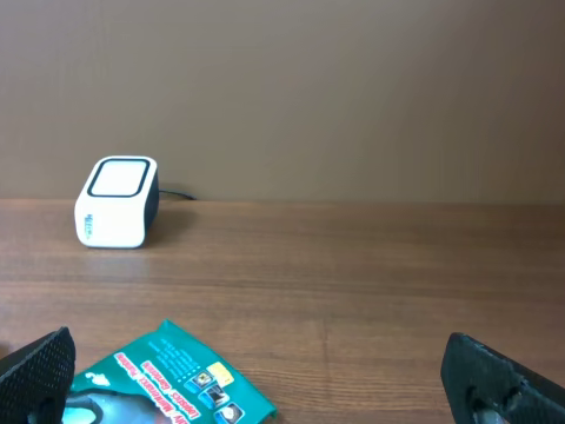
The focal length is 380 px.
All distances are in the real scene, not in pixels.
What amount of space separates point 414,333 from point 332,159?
32.1cm

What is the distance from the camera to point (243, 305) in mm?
395

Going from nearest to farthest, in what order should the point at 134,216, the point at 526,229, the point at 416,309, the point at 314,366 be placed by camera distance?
the point at 314,366
the point at 416,309
the point at 134,216
the point at 526,229

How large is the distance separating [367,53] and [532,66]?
0.243 m

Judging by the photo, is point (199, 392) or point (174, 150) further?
point (174, 150)

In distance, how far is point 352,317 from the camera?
0.387 metres

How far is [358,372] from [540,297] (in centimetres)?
24.7

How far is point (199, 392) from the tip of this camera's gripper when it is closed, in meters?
0.208

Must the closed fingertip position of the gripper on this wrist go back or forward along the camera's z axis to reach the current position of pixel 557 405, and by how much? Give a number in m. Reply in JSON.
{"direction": "back", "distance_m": 0.031}

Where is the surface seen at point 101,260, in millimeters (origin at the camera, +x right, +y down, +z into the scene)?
(-224, 61, 460)

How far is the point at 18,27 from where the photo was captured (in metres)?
0.510

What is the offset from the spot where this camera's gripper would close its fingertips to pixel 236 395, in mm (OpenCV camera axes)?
(-28, 98, 179)

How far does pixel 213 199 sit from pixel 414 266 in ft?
1.092

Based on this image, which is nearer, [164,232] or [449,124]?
[164,232]

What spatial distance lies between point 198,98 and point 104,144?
0.558 feet

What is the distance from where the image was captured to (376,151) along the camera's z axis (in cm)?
61.6

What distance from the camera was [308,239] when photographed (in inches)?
20.71

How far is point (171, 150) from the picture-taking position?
597 mm

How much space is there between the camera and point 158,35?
1.727ft

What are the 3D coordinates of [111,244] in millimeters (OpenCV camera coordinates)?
(-222, 42, 481)

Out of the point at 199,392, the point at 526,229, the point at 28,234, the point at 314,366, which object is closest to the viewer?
the point at 199,392

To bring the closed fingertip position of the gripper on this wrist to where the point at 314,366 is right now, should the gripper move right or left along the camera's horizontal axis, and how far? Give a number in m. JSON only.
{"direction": "right", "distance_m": 0.033}

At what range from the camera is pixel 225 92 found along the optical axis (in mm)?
564

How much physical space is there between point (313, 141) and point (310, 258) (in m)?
0.206

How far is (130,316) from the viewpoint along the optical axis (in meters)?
0.372

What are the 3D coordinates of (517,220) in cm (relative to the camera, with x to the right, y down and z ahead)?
(36.1, 1.4, 60.7)
